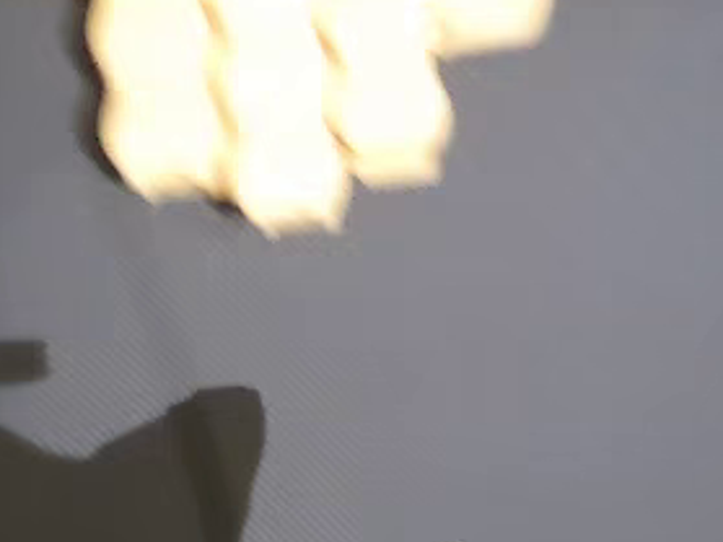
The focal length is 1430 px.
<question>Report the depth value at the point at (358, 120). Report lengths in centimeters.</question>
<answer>14.9 centimeters</answer>
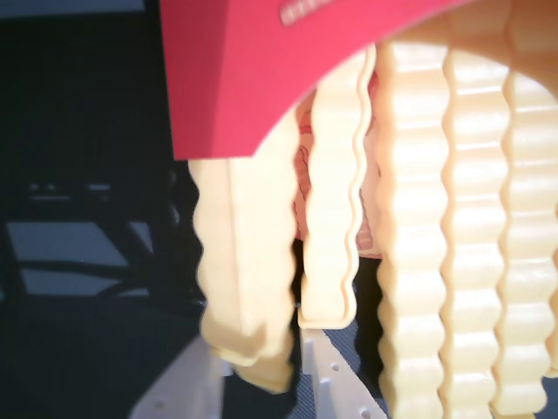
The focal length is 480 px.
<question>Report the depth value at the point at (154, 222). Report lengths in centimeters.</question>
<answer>12.5 centimeters</answer>
